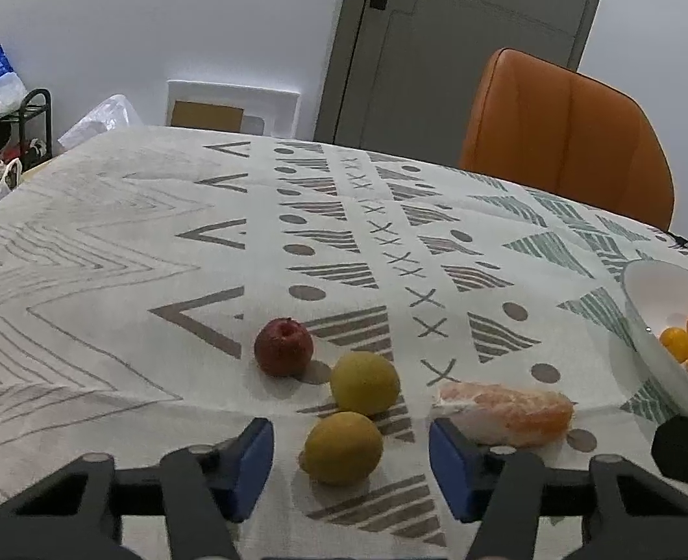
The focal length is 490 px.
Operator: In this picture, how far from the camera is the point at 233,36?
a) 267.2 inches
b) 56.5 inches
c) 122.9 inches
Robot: b) 56.5 inches
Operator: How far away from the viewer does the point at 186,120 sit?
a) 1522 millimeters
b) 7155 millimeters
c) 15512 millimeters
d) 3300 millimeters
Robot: a) 1522 millimeters
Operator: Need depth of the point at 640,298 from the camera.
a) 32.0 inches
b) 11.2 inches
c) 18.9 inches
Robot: b) 11.2 inches
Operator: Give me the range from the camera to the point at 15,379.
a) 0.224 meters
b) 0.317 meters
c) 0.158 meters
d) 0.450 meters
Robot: c) 0.158 meters
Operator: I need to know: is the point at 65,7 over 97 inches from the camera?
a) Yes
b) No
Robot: b) No
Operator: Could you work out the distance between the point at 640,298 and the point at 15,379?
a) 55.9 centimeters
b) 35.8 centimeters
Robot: b) 35.8 centimeters
